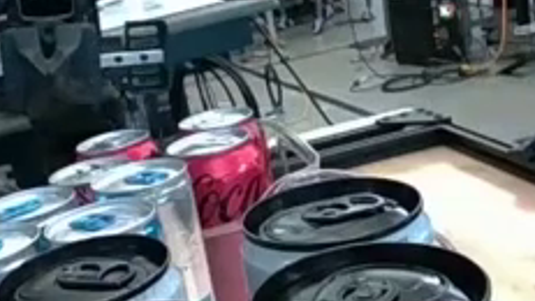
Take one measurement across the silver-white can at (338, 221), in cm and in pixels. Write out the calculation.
True size: about 5.6 cm
Opposite edges: (244, 248), (421, 198)
Size in the image = sqrt((421 - 244)^2 + (248 - 198)^2) = 184 px
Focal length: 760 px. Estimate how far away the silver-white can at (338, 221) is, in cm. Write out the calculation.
Distance from the camera = focal length * true size / size in the image = 760 * 5.6 / 184 = 23.1 cm
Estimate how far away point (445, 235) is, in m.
0.573
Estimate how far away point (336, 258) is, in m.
0.199
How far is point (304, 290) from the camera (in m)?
0.189
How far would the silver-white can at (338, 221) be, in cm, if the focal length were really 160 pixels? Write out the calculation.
Distance from the camera = focal length * true size / size in the image = 160 * 5.6 / 184 = 4.9 cm
